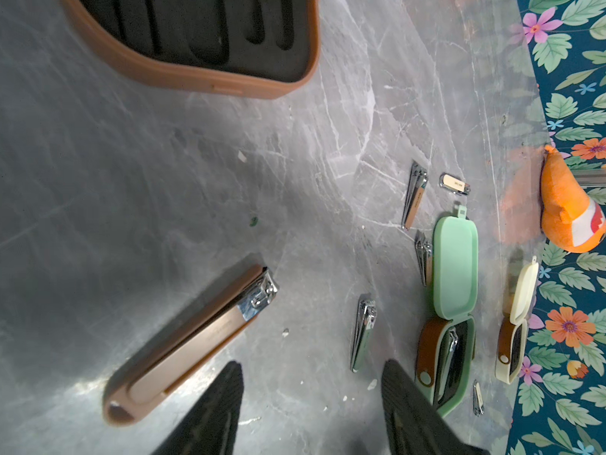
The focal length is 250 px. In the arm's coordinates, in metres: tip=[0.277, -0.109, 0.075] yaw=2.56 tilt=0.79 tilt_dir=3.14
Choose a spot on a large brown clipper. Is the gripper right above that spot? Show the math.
Large brown clipper: at (193, 345)
Going straight down, the gripper lands at: (253, 326)
Offset right in the image: about -0.029 m
Offset up in the image: about -0.001 m
Image right, in the arm's axes = (cos(yaw), sin(yaw)) = (cos(2.56), sin(2.56)) = (-0.836, 0.549)
Image up, in the arm's axes = (-sin(yaw), cos(yaw)) = (-0.549, -0.836)
Move = offset right * image right + offset up * image up = -0.029 * (-0.836, 0.549) + (-0.001) * (-0.549, -0.836) = (0.025, -0.015) m
Target = tip + move = (0.277, -0.109) + (0.025, -0.015) = (0.302, -0.124) m
Distance to move = sqrt(0.025^2 + (-0.015)^2) = 0.029 m
Lined up (within 0.02 m)? 0.029 >= 0.02, so no
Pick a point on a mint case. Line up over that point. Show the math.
Mint case: at (455, 268)
Going straight down, the gripper lands at: (253, 326)
Offset right in the image: about 0.258 m
Offset up in the image: about -0.007 m, ignoring height (the point only appears above the landing spot because of the viewpoint)
Image right, in the arm's axes = (cos(yaw), sin(yaw)) = (cos(2.56), sin(2.56)) = (-0.836, 0.549)
Image up, in the arm's axes = (-sin(yaw), cos(yaw)) = (-0.549, -0.836)
Move = offset right * image right + offset up * image up = 0.258 * (-0.836, 0.549) + (-0.007) * (-0.549, -0.836) = (-0.212, 0.147) m
Target = tip + move = (0.277, -0.109) + (-0.212, 0.147) = (0.065, 0.038) m
Distance to move = sqrt((-0.212)^2 + 0.147^2) = 0.258 m
Lined up to begin with (within 0.02 m)? 0.258 >= 0.02, so no
